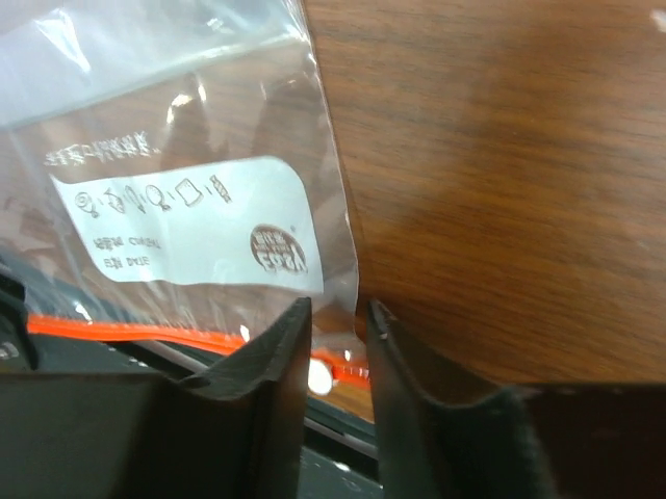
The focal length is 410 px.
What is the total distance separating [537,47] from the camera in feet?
0.314

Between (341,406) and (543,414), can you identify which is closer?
(543,414)

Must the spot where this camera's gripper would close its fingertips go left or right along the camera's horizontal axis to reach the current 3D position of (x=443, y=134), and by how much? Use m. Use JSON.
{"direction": "right", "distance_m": 0.030}

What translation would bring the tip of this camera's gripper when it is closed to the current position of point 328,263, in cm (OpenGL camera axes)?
(-0.3, 1.5, -0.2)

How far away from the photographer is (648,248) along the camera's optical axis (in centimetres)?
10.5

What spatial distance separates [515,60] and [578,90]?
0.054ft

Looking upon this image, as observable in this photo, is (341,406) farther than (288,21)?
Yes

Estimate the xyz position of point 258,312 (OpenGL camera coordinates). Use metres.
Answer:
(-0.036, -0.024, -0.177)

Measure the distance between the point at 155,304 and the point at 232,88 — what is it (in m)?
0.121

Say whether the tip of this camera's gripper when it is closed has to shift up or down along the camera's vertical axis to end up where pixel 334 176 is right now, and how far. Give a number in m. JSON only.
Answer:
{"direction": "up", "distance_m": 0.044}

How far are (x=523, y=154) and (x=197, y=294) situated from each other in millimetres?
148

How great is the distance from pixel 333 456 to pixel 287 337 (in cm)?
13.2

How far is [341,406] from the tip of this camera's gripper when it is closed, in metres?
0.063

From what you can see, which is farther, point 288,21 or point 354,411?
point 354,411

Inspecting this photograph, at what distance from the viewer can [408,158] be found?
0.121 metres

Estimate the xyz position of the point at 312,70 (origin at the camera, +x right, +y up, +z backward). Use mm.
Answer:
(-9, 56, -122)

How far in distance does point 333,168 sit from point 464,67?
0.049 m

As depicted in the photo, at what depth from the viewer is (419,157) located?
0.393ft

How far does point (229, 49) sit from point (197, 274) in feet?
0.315

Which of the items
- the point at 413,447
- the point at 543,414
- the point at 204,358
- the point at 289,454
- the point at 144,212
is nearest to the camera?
the point at 543,414

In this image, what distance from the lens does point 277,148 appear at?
0.139 m

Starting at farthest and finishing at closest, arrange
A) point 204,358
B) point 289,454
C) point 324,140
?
point 204,358
point 324,140
point 289,454

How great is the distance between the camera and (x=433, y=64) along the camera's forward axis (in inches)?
4.21

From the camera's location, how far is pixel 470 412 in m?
0.039

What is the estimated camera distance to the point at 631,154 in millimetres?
97

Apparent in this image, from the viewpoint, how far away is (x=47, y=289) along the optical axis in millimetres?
250

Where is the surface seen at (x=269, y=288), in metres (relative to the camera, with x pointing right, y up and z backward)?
(-0.030, -0.013, -0.168)
